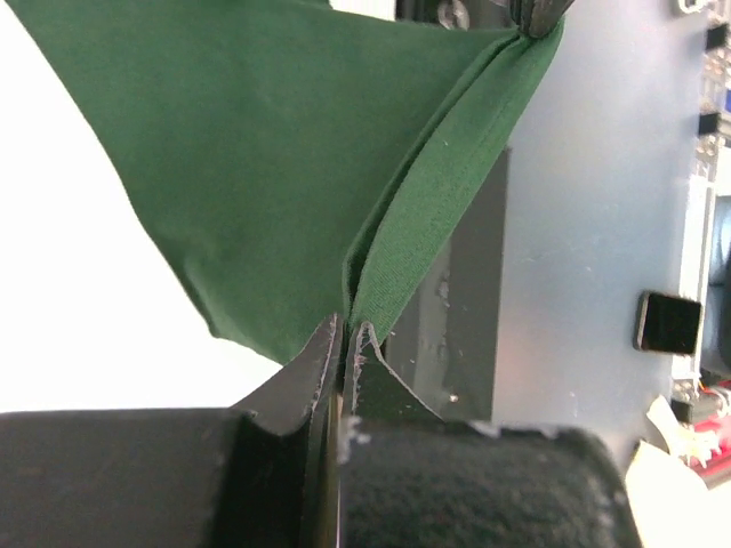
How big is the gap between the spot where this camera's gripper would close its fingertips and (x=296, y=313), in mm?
76

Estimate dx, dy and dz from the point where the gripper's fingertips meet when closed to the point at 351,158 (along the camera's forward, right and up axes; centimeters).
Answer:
(7.8, -0.1, 7.8)

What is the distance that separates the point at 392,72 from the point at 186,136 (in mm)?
125

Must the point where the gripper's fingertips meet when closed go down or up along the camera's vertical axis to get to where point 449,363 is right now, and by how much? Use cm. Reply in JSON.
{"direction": "down", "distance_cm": 6.3}

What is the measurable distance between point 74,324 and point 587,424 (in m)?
0.56

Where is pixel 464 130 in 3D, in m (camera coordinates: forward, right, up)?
(0.185, 0.042, 0.061)

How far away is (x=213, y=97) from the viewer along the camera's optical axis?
0.860 feet

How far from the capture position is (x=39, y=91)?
253mm

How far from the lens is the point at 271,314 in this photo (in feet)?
0.77

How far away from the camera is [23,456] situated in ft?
0.10

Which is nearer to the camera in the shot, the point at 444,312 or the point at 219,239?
the point at 219,239

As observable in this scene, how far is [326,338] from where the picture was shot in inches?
4.80

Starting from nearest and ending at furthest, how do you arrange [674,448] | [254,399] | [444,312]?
[254,399], [444,312], [674,448]

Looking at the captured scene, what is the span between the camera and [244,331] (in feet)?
0.84

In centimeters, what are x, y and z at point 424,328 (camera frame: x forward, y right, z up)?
(40.7, 5.5, -4.4)

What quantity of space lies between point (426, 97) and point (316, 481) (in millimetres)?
197

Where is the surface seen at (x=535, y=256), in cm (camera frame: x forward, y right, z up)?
(47.7, 18.3, 2.4)

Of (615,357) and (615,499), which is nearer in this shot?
(615,499)

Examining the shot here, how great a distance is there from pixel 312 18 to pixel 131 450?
11.00 inches

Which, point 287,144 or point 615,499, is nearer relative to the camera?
point 615,499

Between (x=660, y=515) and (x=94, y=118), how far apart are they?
730 mm

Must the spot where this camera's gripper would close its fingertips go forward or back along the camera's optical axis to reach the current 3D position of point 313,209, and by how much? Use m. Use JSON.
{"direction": "forward", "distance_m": 0.080}

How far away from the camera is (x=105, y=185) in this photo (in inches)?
10.74

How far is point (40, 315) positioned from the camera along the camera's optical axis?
26.2 cm

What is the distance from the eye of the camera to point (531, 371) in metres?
0.49

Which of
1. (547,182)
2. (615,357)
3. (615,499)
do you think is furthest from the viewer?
(615,357)

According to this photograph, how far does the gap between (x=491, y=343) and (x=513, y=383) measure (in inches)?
2.36
